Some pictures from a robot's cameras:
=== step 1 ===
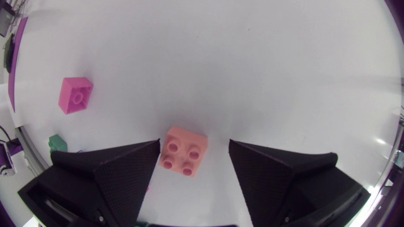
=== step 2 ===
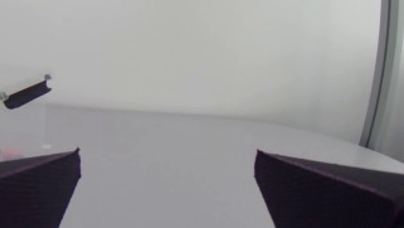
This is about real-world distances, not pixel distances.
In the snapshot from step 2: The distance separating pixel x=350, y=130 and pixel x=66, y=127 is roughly 898 mm.
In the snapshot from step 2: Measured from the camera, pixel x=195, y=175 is 491 mm away.
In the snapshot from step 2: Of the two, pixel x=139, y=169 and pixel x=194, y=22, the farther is pixel x=194, y=22.
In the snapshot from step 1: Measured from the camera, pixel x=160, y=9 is 104 mm away.
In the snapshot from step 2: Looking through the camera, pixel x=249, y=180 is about 491 mm away.
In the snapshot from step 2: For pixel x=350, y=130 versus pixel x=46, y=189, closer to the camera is pixel x=46, y=189.
